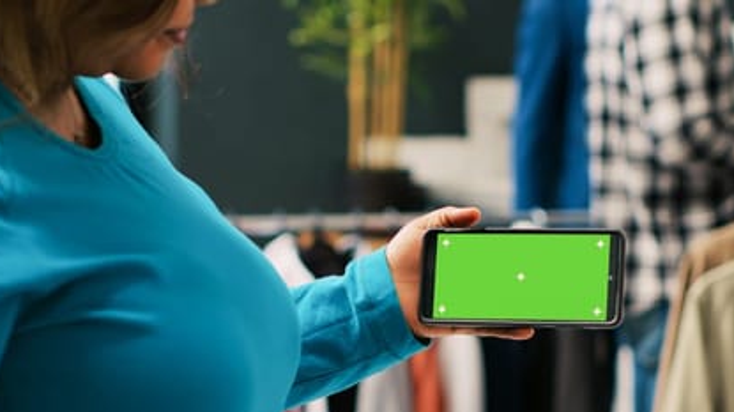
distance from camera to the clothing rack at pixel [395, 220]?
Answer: 339 cm
